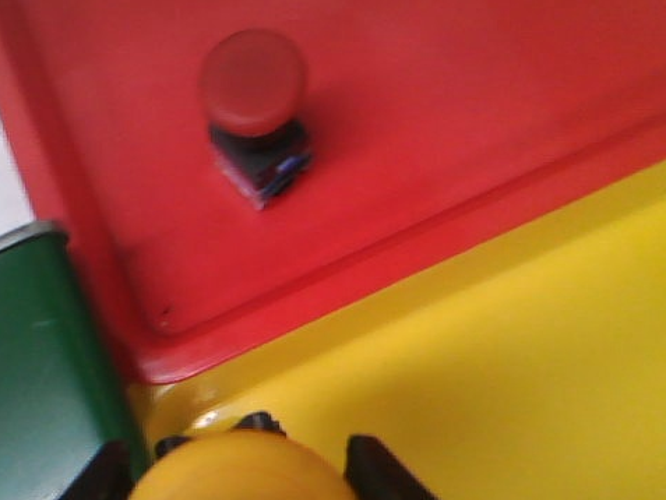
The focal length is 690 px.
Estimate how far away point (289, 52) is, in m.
0.241
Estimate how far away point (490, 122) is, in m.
0.312
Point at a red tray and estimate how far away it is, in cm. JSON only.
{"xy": [467, 111], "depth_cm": 31.4}
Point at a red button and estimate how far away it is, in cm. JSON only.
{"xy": [256, 70], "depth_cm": 24.0}
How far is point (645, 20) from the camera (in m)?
0.319
